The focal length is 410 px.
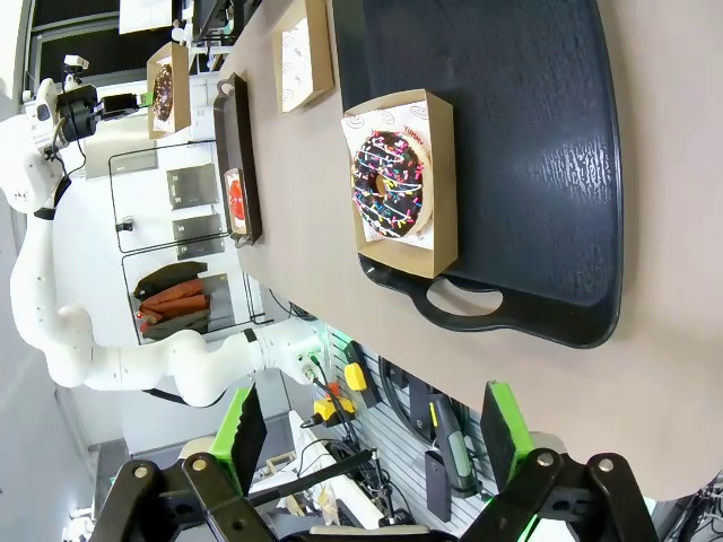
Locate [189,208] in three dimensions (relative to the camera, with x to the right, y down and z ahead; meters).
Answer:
(-1.774, -0.743, 3.896)

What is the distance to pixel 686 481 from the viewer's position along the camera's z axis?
0.584ft

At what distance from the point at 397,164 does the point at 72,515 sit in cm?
375.7

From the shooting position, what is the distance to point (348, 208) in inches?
19.85

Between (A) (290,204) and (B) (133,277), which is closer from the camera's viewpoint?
(A) (290,204)

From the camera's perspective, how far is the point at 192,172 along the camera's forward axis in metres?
3.87

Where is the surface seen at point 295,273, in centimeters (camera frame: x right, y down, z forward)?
(-11.9, -1.2, 72.3)

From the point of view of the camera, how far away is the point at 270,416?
4.46 metres

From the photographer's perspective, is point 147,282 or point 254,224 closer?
point 254,224

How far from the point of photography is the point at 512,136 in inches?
10.16

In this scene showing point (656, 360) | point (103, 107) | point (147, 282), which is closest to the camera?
point (656, 360)

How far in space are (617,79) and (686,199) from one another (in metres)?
0.08

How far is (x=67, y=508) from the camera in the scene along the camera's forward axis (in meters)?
2.32

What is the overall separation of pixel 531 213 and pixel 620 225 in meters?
0.08

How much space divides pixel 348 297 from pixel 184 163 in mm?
3931

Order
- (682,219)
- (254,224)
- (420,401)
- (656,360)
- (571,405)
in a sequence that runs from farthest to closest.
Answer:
(254,224) > (420,401) > (571,405) > (656,360) > (682,219)

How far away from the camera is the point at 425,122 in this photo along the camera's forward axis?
0.29m

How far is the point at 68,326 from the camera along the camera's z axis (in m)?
0.74

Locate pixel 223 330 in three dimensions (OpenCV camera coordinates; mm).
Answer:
(-1490, 529, 4188)

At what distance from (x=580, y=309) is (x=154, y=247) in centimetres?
418.6

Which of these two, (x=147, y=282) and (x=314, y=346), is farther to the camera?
(x=147, y=282)

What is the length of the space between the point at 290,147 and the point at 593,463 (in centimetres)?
63.3

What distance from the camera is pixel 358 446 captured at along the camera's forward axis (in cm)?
96.1
